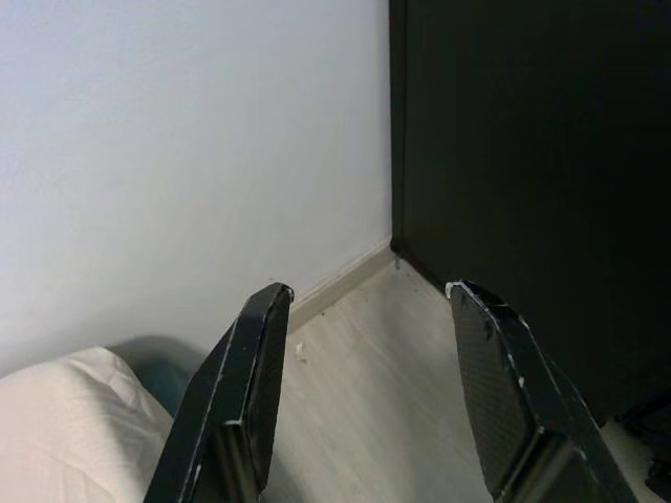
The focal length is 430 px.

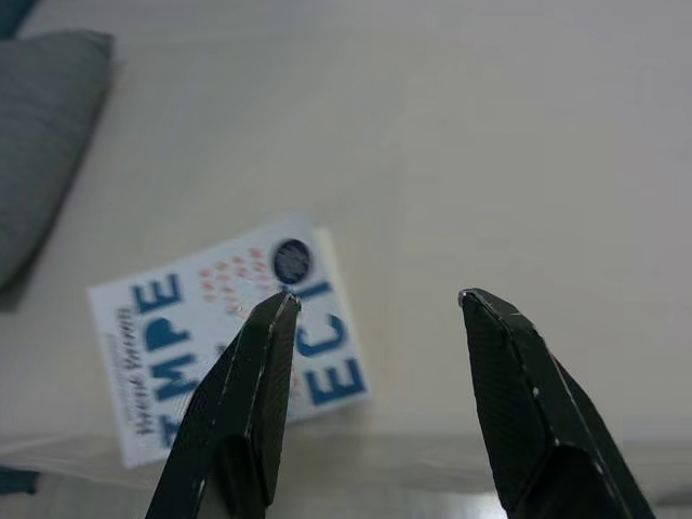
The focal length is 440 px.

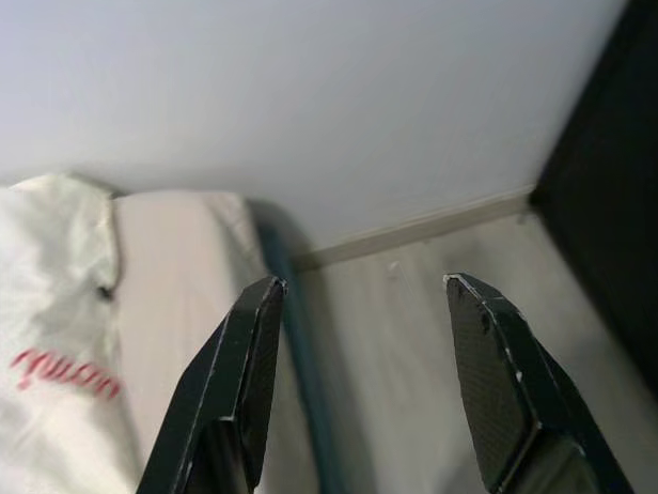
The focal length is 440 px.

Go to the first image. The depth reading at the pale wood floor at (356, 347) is 85 centimeters.
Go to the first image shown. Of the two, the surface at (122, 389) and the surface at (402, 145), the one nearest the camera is the surface at (122, 389).
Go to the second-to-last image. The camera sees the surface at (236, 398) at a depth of 7 centimeters.
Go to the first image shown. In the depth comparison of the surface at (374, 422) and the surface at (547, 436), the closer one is the surface at (547, 436).
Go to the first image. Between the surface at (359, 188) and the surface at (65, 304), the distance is 44 centimeters.
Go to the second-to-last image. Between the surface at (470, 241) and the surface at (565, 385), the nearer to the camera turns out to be the surface at (565, 385).
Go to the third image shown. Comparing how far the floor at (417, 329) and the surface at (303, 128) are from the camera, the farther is the floor at (417, 329).
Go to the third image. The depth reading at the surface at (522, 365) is 7 centimeters.
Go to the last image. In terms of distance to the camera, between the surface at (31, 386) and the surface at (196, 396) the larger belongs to the surface at (31, 386).
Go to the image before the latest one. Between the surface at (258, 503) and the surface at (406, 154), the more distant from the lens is the surface at (406, 154).
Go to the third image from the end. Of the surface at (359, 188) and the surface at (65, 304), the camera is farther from the surface at (359, 188).
